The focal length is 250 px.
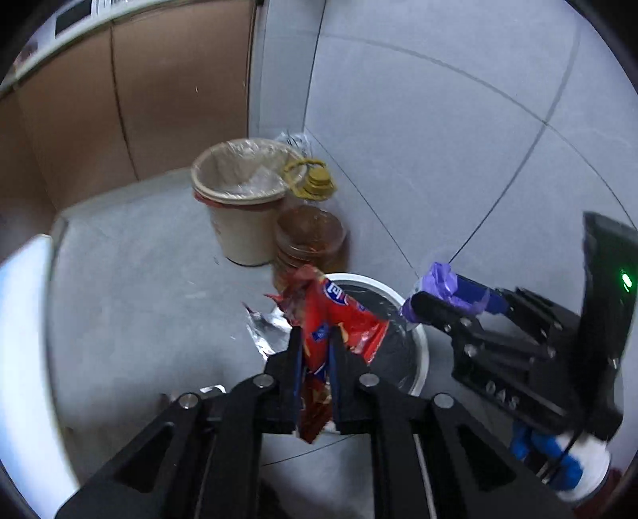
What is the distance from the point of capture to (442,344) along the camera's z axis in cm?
34.1

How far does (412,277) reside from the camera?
0.385 metres

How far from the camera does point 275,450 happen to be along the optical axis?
16.72 inches

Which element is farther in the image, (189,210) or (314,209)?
(189,210)

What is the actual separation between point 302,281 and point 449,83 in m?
0.305

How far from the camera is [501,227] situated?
213mm

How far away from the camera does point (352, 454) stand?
43.7cm

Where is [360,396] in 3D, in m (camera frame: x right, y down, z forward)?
(0.015, 0.043, 0.073)

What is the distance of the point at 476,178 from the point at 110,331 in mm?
857

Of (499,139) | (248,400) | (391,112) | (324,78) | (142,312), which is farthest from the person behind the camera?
(142,312)

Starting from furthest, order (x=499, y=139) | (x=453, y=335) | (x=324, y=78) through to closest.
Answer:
(x=324, y=78), (x=499, y=139), (x=453, y=335)

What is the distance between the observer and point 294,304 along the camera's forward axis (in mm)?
128

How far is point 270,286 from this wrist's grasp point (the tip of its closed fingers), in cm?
54.8

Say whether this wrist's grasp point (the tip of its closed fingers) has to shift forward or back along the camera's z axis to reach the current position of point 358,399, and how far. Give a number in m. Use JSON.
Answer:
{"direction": "back", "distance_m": 0.058}

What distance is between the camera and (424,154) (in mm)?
294

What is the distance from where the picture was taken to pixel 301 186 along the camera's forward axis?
1.403 feet

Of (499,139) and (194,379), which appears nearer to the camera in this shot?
(499,139)

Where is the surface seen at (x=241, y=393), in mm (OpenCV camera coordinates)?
(-24, 41, 70)

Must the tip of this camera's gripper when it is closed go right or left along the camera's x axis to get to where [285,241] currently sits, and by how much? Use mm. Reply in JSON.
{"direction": "left", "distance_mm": 59}

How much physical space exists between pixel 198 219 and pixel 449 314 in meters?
0.823

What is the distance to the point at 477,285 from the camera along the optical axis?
0.535 feet

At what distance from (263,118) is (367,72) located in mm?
367

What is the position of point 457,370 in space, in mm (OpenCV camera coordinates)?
(69, 50, 98)

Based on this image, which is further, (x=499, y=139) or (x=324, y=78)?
(x=324, y=78)

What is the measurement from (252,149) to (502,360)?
2.206 feet

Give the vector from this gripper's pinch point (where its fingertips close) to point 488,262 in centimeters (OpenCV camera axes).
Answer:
(20.6, -4.2, 10.9)

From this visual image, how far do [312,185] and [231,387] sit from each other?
0.464 metres
